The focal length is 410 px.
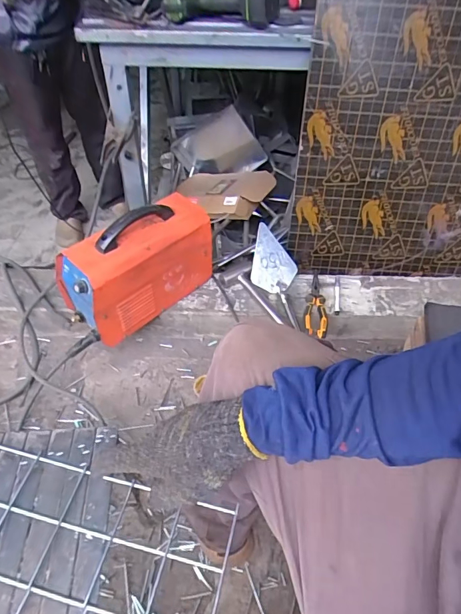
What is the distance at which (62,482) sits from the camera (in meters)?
0.43

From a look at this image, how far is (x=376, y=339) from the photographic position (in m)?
1.05

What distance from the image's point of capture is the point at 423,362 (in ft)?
1.11

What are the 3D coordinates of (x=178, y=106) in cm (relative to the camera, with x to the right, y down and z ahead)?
(-24.0, -93.4, 191.2)

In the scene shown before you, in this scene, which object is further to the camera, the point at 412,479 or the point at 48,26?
the point at 48,26

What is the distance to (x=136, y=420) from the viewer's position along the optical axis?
90.9 cm

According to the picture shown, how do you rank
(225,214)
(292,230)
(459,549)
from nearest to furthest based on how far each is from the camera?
1. (459,549)
2. (292,230)
3. (225,214)

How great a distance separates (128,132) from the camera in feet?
3.30

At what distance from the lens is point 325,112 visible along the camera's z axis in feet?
3.08

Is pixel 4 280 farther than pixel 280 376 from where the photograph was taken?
Yes

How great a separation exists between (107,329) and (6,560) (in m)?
0.53

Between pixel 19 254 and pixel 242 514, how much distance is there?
1460 mm

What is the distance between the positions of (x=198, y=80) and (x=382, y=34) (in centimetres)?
126.5

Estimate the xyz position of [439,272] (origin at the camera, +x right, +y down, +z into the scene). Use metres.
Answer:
(0.592, -0.097, 1.167)

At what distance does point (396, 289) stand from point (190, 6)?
79.4 centimetres

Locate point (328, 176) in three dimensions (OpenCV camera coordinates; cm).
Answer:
(24.4, -32.7, 102.7)

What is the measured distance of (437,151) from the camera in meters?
0.99

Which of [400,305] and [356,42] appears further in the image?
[400,305]

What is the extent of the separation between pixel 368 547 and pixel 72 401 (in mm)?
762

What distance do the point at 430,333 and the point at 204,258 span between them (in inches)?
20.30

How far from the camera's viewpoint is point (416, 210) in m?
1.07

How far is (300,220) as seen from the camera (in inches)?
42.99

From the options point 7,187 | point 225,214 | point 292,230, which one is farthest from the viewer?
point 7,187
